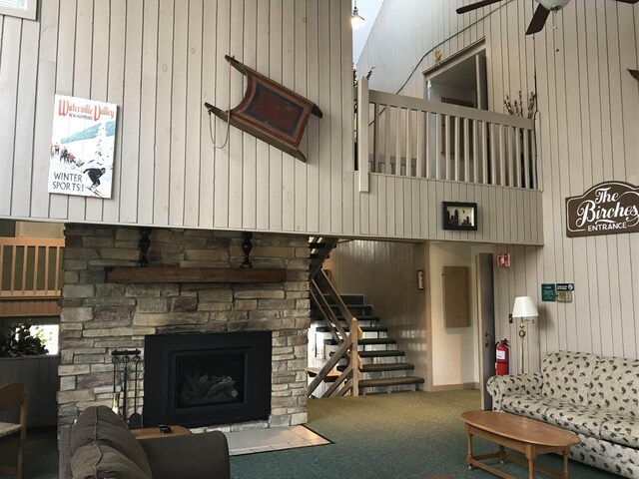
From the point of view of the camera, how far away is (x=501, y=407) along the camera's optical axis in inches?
202

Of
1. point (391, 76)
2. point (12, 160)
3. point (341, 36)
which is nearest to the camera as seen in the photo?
point (12, 160)

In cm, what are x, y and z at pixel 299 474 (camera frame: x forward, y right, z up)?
(418, -16, -184)

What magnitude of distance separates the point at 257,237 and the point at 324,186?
1.20 metres

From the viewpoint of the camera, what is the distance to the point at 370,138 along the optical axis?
8.14 m

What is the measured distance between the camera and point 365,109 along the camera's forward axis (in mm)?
5059

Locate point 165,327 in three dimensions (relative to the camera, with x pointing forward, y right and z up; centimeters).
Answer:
(523, -151, -87)

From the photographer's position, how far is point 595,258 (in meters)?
5.41

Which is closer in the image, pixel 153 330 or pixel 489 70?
pixel 153 330

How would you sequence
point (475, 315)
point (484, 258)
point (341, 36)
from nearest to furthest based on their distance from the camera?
point (341, 36) < point (484, 258) < point (475, 315)

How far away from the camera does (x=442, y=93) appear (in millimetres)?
8570

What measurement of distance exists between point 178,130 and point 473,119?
3.23 meters

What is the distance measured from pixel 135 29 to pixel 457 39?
5115 millimetres

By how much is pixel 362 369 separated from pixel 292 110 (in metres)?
4.32

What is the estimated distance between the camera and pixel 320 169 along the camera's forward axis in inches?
192

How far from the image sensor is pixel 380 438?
518 centimetres

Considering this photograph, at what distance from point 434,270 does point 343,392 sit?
220cm

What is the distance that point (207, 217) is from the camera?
440 cm

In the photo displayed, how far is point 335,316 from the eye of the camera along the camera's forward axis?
851 cm

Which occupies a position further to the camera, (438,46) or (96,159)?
(438,46)

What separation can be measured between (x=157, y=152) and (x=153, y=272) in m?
1.26

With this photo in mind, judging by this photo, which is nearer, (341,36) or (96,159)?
(96,159)

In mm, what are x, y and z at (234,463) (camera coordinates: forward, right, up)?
(4434, -710, -1863)
